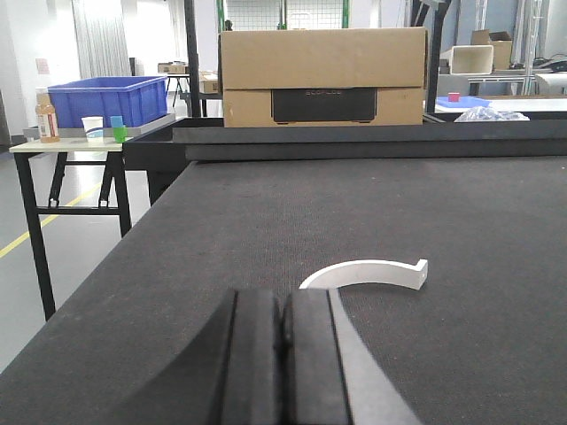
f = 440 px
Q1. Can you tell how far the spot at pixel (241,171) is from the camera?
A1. Approximately 38.3 in

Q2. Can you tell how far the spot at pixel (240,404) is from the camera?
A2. Approximately 2.8 in

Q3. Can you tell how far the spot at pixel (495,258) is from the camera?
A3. Approximately 20.4 in

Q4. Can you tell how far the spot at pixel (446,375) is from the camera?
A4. Approximately 13.1 in

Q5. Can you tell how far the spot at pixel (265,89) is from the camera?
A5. Approximately 41.1 in

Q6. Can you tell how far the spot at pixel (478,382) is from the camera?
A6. Approximately 12.8 in

